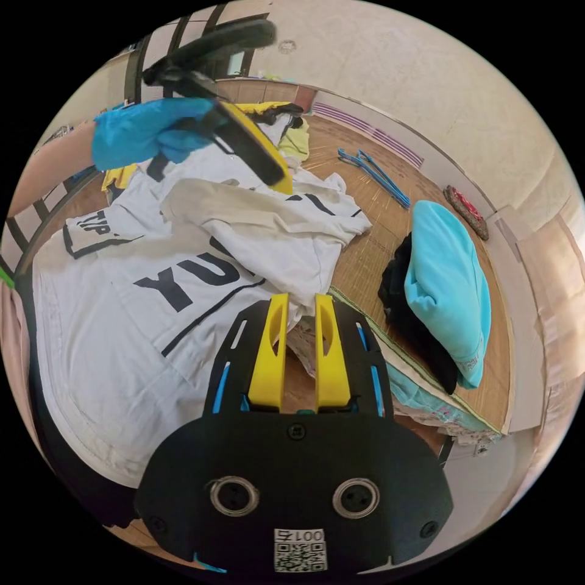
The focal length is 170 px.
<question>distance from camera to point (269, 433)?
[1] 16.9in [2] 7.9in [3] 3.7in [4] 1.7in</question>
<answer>4</answer>
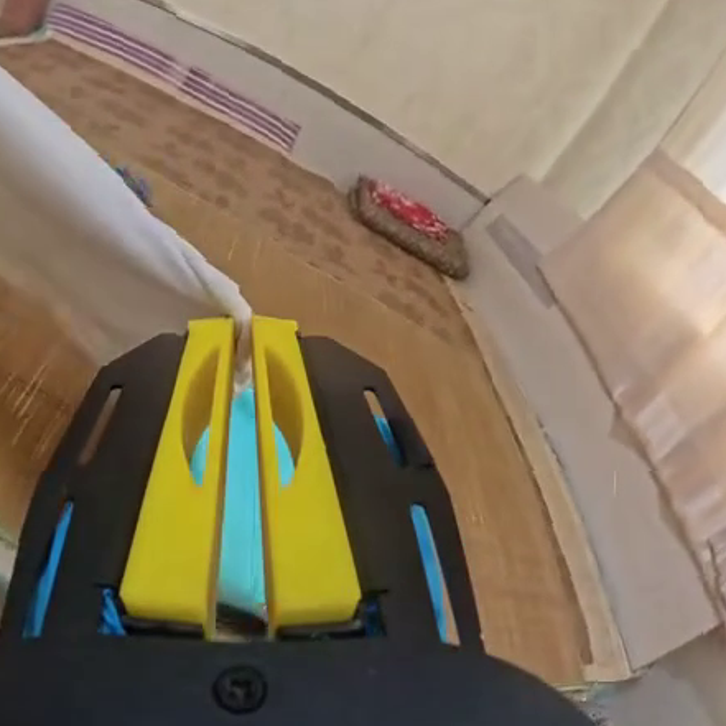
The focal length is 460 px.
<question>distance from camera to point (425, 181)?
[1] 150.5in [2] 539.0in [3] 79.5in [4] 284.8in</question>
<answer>3</answer>
